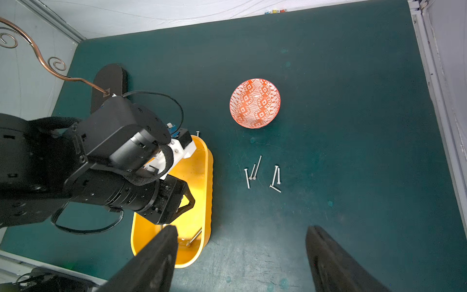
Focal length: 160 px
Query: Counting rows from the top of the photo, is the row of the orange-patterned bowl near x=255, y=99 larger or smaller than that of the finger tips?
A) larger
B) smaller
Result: B) smaller
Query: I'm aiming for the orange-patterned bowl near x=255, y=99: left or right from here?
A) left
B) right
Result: B) right
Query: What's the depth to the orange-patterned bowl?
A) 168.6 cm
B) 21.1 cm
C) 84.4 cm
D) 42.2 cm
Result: D) 42.2 cm
